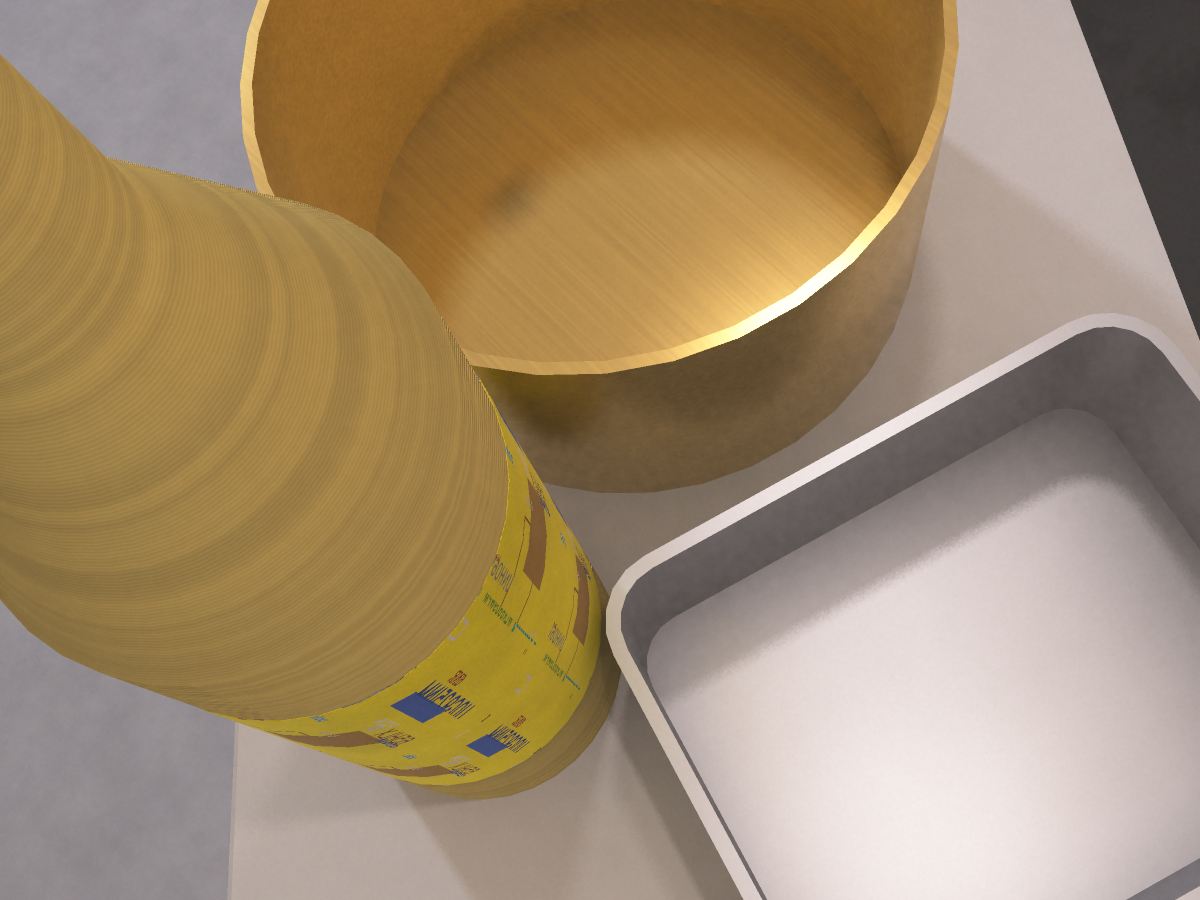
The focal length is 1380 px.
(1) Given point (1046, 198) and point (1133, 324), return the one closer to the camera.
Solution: point (1133, 324)
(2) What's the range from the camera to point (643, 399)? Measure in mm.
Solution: 313
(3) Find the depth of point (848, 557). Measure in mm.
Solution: 368
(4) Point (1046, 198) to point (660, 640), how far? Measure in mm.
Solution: 169
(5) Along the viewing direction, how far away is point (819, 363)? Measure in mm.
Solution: 339
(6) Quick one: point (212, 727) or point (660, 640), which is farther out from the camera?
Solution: point (212, 727)
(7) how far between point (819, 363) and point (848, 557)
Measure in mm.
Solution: 59
